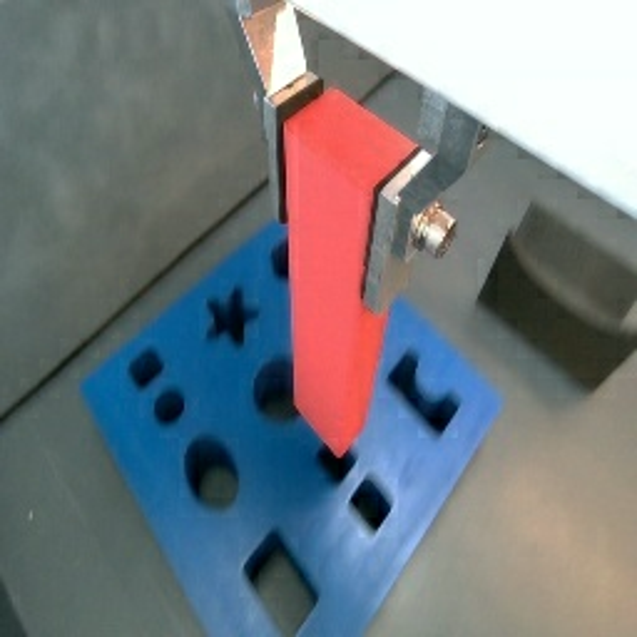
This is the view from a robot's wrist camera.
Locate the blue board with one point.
(x=175, y=436)
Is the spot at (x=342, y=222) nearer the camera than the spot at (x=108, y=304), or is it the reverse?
the spot at (x=342, y=222)
